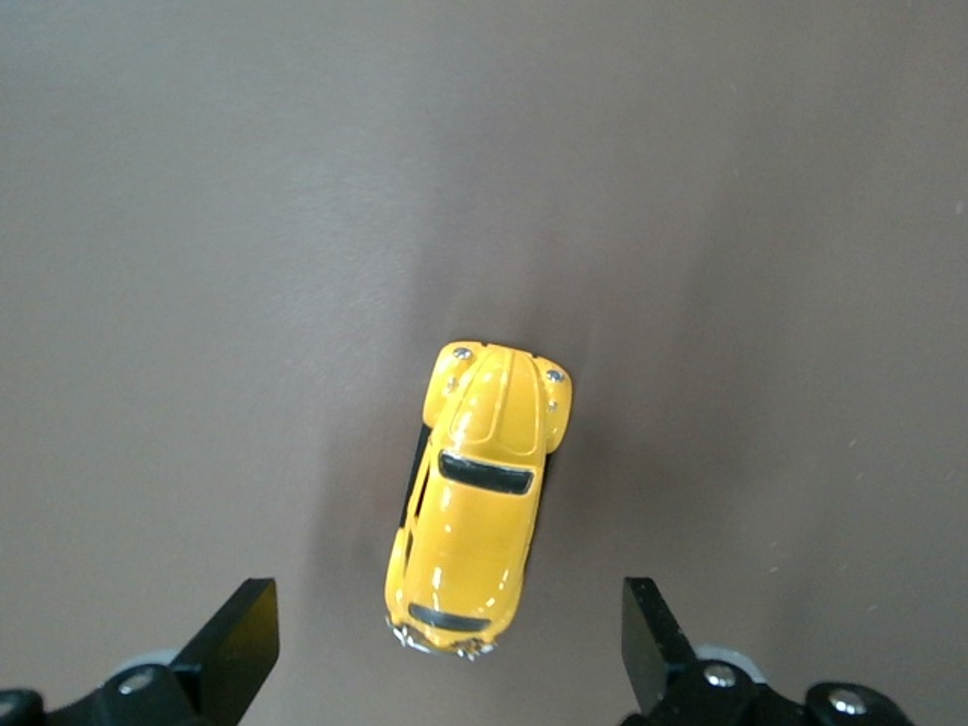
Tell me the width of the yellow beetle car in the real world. 1.6 inches
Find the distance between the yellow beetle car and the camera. 7.3 inches
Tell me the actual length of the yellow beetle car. 4.3 inches
